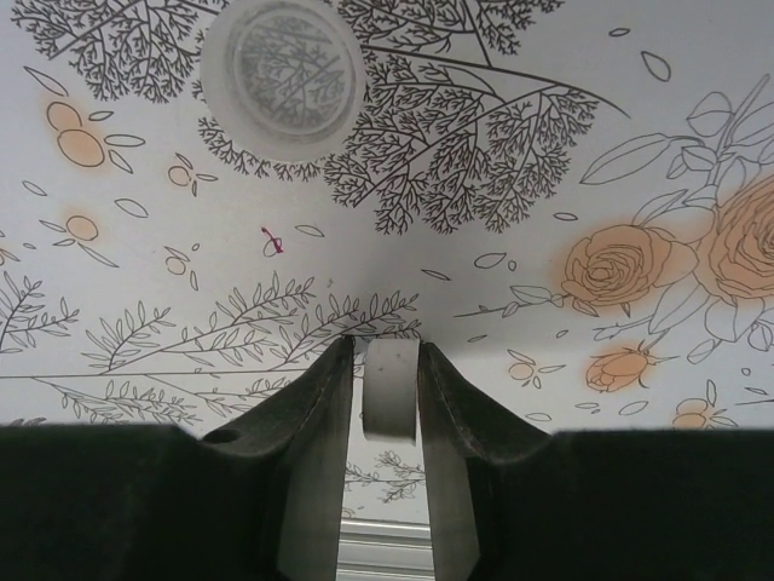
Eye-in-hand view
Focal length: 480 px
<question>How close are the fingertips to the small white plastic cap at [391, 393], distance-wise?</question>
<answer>about 0.02 m</answer>
